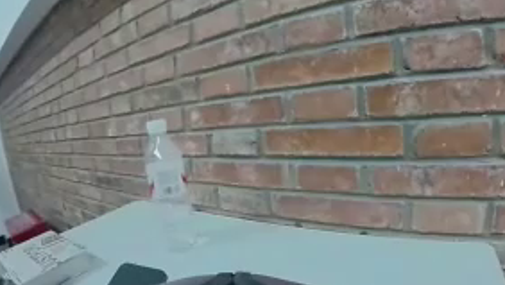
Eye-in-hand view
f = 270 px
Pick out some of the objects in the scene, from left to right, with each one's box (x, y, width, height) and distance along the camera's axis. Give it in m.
red box: [5, 210, 47, 36]; 1.228 m
clear plastic bottle: [145, 120, 48, 127]; 0.426 m

